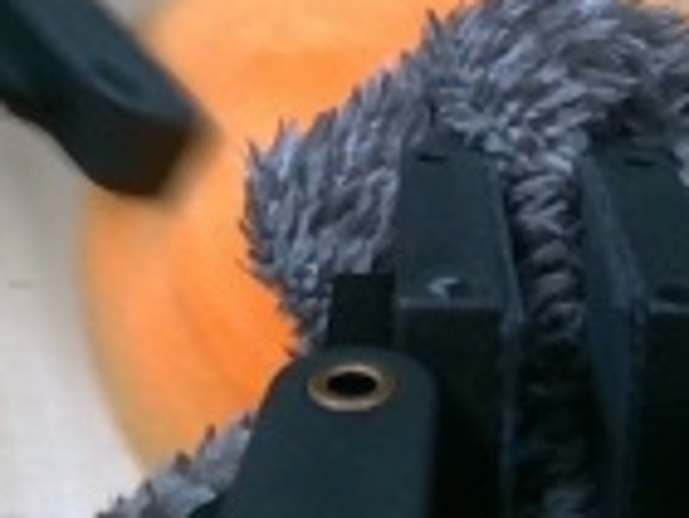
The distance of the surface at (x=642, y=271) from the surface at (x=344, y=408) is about 2.4 cm.
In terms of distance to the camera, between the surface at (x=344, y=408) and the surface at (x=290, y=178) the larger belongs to the surface at (x=290, y=178).
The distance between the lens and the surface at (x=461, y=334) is 7.3 cm.
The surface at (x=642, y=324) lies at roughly 7.1 cm from the camera.
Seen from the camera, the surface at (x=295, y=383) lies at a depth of 7.0 cm.
